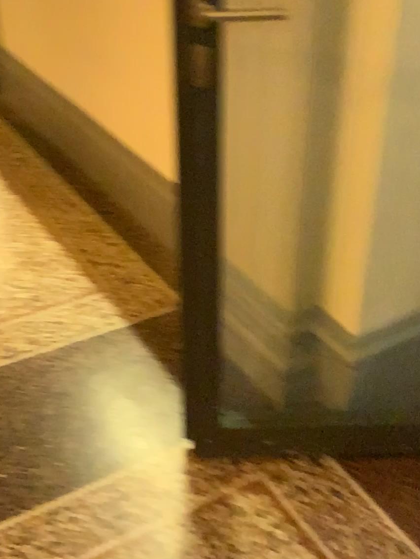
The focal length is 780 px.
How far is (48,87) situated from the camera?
3.53 metres

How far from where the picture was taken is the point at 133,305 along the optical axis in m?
2.40

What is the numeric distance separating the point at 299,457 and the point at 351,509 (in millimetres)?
176

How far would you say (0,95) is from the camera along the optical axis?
3965 mm

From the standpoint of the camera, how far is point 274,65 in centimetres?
178

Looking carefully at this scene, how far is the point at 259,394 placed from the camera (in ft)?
6.38

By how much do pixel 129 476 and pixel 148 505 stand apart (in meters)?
0.10

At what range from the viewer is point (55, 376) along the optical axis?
6.98 ft

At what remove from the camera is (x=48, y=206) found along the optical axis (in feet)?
9.81

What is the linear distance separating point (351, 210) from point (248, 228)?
0.36 meters

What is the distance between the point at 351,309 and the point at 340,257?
13cm

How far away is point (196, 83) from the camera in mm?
1383

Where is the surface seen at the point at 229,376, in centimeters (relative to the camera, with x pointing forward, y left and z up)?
(198, -5, -24)

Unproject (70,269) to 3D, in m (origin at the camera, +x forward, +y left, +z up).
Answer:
(2.60, 0.46, 0.04)

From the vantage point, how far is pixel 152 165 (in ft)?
8.84

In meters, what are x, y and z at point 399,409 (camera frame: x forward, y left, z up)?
(1.87, -0.46, -0.31)
